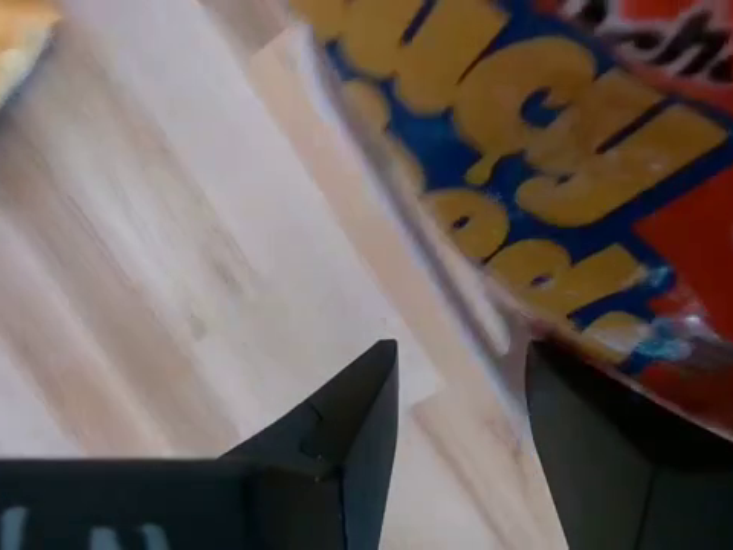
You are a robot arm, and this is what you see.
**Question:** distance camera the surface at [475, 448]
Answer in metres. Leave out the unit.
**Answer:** 0.202

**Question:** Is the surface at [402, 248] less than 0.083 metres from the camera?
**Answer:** No.

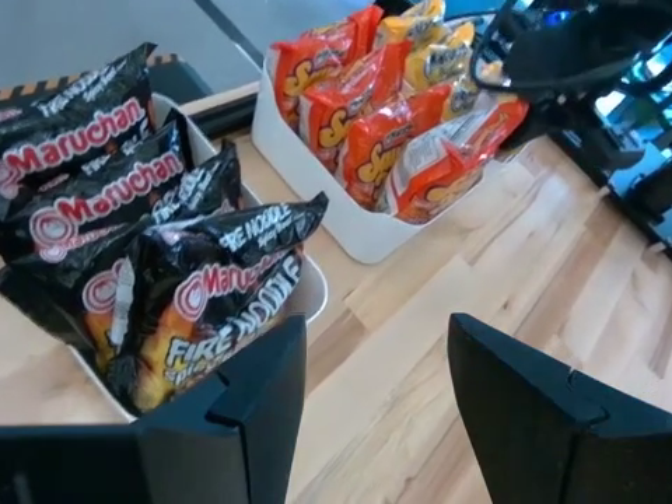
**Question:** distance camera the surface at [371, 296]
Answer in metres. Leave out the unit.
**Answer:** 0.408

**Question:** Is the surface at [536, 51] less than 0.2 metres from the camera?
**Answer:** No.

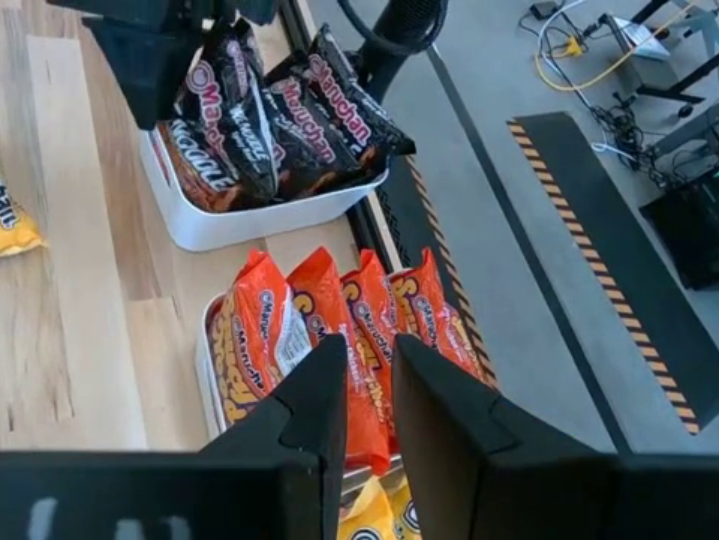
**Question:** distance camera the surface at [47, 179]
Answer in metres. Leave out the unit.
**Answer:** 0.379

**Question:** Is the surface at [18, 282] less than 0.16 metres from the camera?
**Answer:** No.

